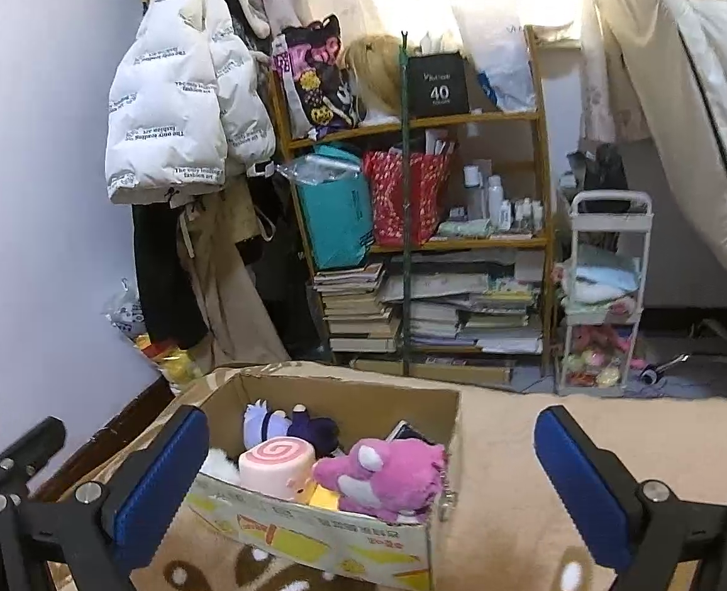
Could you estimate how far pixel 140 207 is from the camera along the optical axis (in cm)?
93.9

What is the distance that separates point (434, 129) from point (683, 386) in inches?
40.30

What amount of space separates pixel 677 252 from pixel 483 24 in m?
0.97

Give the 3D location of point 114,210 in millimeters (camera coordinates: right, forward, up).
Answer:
(-822, 1071, 280)

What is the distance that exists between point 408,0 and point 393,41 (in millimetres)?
178

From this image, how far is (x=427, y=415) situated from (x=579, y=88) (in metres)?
1.10

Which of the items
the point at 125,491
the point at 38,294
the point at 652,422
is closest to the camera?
the point at 125,491

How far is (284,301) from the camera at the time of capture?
127.0 centimetres

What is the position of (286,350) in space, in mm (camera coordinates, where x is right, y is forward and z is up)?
(-250, 1235, -177)

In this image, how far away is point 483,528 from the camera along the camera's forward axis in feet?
0.97

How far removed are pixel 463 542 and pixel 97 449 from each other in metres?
1.25

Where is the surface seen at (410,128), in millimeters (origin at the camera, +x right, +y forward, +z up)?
(112, 879, 407)

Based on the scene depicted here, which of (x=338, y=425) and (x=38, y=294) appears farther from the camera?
(x=38, y=294)

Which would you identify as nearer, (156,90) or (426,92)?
(156,90)

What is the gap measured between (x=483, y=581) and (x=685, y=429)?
0.30 metres

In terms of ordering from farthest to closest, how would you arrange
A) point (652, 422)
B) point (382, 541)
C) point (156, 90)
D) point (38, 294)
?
point (38, 294) → point (156, 90) → point (652, 422) → point (382, 541)

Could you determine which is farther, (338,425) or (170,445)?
(338,425)

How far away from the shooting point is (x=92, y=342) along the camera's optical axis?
1.02 metres

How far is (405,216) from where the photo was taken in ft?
3.03

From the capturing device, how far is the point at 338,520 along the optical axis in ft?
0.72

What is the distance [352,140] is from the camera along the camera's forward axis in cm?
98.8

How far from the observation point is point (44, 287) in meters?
0.87

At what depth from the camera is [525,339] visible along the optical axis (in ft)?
3.44
